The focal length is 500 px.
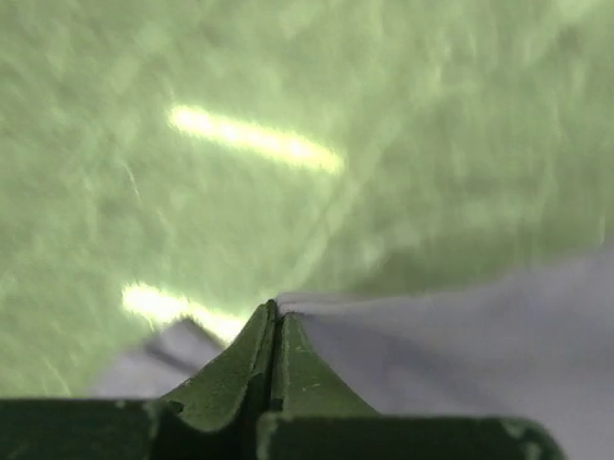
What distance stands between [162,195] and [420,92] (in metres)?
0.152

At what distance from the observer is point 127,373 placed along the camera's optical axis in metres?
0.283

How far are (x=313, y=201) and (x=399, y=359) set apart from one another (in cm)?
10.0

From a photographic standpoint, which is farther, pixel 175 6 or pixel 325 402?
pixel 175 6

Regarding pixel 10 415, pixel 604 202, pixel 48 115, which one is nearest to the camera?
pixel 10 415

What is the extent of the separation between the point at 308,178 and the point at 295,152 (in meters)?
0.016

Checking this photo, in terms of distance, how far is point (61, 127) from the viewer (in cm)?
28.3

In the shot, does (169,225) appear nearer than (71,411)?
No

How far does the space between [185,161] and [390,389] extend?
0.172 m

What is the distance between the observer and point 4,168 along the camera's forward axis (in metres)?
0.286

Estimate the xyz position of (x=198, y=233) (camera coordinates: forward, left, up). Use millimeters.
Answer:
(279, 61, -2)

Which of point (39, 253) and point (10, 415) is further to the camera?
point (39, 253)

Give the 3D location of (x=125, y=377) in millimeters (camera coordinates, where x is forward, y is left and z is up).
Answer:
(283, 106, -86)

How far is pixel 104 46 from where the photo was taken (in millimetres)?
280

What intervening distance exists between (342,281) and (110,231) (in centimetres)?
13.5

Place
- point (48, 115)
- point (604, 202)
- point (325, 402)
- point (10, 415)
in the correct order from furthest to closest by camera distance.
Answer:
1. point (48, 115)
2. point (604, 202)
3. point (325, 402)
4. point (10, 415)

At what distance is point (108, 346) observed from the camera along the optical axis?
284 mm

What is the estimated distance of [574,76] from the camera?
10.37 inches

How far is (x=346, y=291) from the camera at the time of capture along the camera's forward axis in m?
0.274

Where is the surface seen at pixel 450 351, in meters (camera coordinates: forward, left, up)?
(0.269, -0.078, -0.067)

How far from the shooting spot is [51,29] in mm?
282

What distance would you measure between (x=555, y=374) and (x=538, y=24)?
0.186 meters

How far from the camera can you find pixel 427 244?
0.886ft
